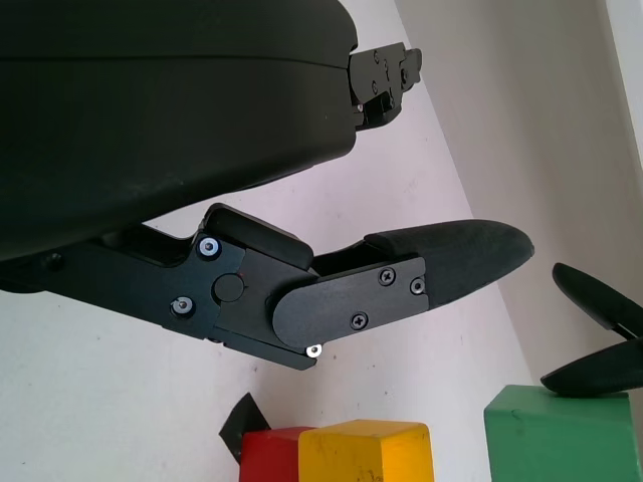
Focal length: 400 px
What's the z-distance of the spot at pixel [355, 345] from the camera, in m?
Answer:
0.315 m
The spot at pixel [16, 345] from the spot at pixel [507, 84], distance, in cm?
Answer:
53.5 cm
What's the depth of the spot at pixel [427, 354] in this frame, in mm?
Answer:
409 mm
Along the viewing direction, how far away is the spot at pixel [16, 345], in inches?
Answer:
5.7 in
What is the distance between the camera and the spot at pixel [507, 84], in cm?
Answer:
48.4 cm
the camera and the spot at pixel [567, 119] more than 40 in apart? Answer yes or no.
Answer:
No
